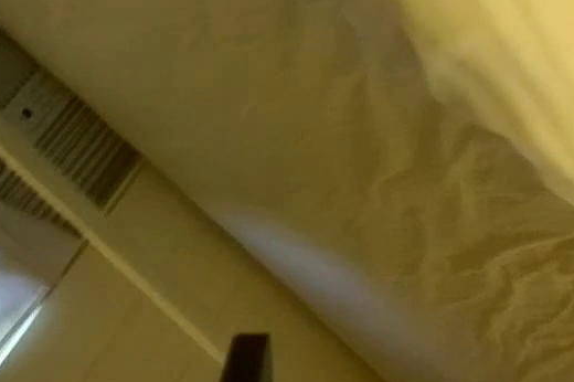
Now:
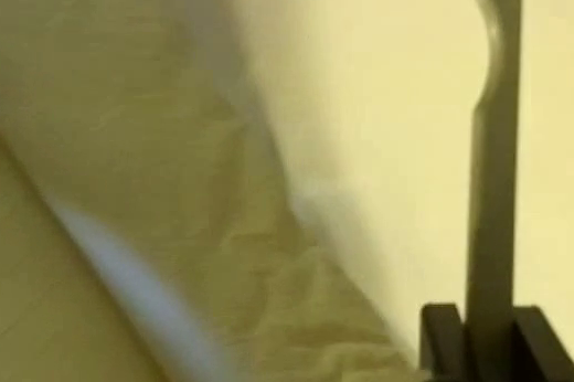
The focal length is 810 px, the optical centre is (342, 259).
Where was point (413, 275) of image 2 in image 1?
[545, 109]
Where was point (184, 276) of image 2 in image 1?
[344, 239]
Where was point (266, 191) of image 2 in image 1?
[397, 128]
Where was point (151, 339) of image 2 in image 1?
[329, 314]
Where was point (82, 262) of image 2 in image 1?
[251, 261]
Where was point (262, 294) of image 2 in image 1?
[417, 230]
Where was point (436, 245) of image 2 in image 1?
[557, 73]
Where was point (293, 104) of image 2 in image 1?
out of view
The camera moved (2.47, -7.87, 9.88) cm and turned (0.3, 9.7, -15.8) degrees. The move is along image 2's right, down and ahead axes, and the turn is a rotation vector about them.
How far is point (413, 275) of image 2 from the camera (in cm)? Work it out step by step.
Match in image 1: (545, 109)
Lens distortion: small
Corrected for the turn = (545, 109) rotated by (-0.3, -9.7, 15.8) degrees = (437, 158)
Shift in y = 158 - 275 = -117 px
Pixels from centre = 158 - 259 = -101 px
Depth = (focal length * move down - pixels from centre * move ahead) / shift = (810 * (-7.87) - (-101) * 9.88) / (-117) = (-6374.7 - (-997.88)) / (-117) = -5376.82 / (-117) = 46.0 cm
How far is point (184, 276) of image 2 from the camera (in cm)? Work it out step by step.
Match in image 1: (344, 239)
Lens distortion: small
Corrected for the turn = (344, 239) rotated by (-0.3, -9.7, 15.8) degrees = (212, 225)
Shift in y = 225 - 276 = -51 px
Pixels from centre = 225 - 259 = -34 px
Depth = (focal length * move down - pixels from centre * move ahead) / shift = (810 * (-7.87) - (-34) * 9.88) / (-51) = (-6374.7 - (-335.92)) / (-51) = -6038.78 / (-51) = 118.4 cm
